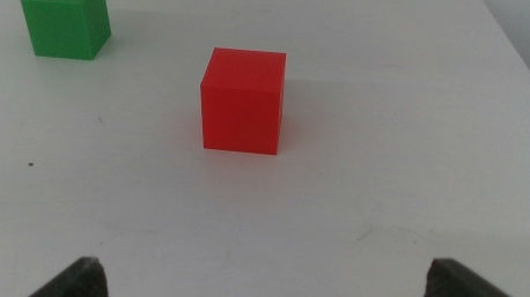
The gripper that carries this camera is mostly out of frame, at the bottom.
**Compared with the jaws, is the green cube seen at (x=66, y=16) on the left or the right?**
Left.

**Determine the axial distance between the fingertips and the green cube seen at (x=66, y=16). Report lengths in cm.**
About 33.6 cm.

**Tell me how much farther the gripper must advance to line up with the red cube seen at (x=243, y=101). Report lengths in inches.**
About 8.6 in.

